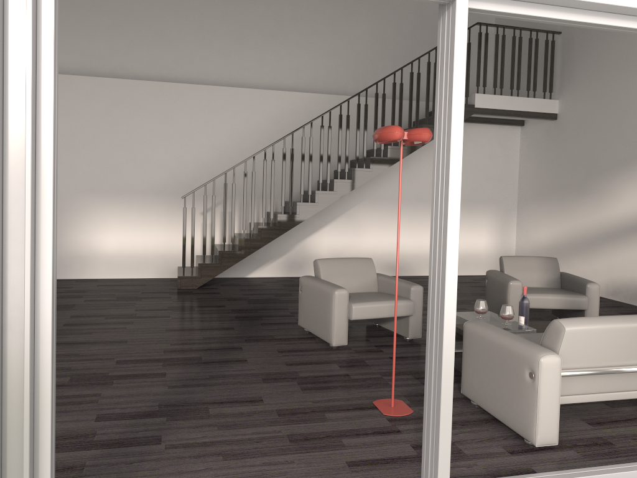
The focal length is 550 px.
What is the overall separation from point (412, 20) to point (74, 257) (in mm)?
7246

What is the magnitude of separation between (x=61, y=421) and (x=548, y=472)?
2654mm

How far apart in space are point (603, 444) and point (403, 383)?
1.34m

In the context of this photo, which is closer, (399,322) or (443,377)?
(443,377)

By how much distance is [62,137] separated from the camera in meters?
8.08

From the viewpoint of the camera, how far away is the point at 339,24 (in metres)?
10.0

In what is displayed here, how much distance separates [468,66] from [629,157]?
104 inches

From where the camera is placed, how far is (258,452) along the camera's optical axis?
114 inches

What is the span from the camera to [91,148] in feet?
26.8

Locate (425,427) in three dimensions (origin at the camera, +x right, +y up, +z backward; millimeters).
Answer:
(469, -924, -2423)

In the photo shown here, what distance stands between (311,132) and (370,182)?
5.70 ft

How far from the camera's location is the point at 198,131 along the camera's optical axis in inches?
337

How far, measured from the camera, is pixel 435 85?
331 inches

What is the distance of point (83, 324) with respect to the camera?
549 centimetres

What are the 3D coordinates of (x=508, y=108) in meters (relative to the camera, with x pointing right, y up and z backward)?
(3.01, 1.73, -8.73)

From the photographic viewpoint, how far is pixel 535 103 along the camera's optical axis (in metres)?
8.85

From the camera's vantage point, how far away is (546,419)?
2.98 meters

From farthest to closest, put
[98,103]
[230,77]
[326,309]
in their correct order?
[230,77]
[98,103]
[326,309]

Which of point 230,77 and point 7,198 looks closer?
point 7,198

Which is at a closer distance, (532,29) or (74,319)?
(74,319)

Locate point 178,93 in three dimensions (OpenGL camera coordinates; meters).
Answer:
(-2.15, 1.91, -8.45)

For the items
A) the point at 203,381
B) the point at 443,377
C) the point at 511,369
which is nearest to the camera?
the point at 443,377

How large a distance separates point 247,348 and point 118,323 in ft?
5.17
